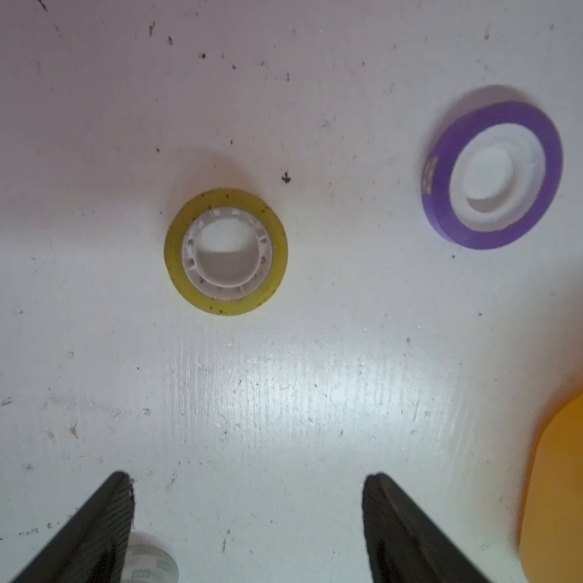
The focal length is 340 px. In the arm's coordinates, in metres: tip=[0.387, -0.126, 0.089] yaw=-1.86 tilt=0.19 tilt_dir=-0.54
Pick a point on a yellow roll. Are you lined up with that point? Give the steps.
Yellow roll: pixel (226, 252)
Spot straight below the gripper: (237, 363)
Error right in the image ≈ -0.004 m
Error up in the image ≈ 0.052 m
Image right, in the arm's axes = (cos(yaw), sin(yaw)) = (cos(-1.86), sin(-1.86)) = (-0.285, -0.958)
Image up, in the arm's axes = (-sin(yaw), cos(yaw)) = (0.958, -0.285)
Move = error right · image right + error up · image up = -0.004 · (-0.285, -0.958) + 0.052 · (0.958, -0.285) = (0.051, -0.011) m
New position = tip + move = (0.387, -0.126) + (0.051, -0.011) = (0.438, -0.137) m
Length of the move = √(0.051² + (-0.011)²) = 0.052 m
Lined up (within 0.02 m)? 0.052 ≥ 0.02, so no
